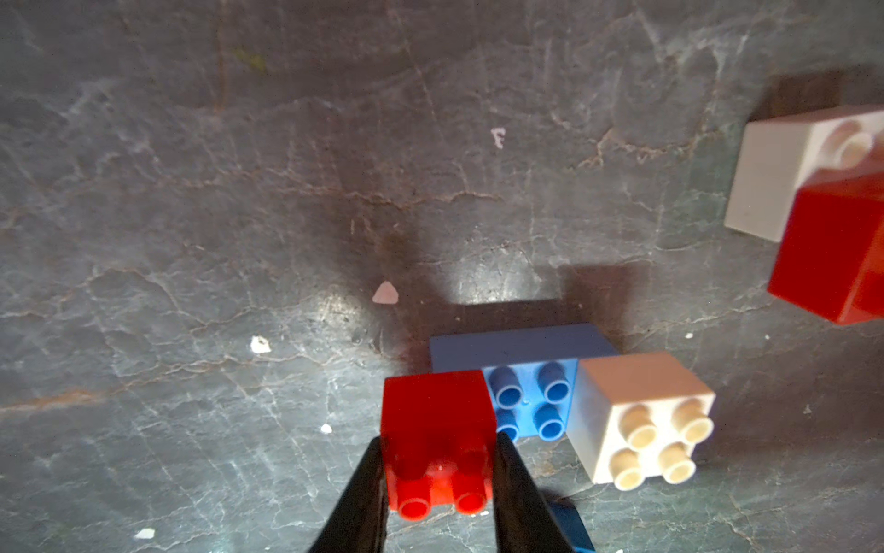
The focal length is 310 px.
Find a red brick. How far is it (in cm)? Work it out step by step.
Pixel: (438, 411)
Edge pixels: (382, 450), (495, 441)
Apparent size = sqrt((495 - 382)^2 + (450 - 441)^2) = 113 px
Real size ≈ 3.0 cm
Distance = focal length * real size / apparent size = 310 * 3.0 / 113 = 8.2 cm
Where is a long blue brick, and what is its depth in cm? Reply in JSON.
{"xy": [526, 397], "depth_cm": 10.6}
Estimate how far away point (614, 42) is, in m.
0.086
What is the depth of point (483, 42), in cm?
8.3
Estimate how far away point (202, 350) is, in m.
0.109
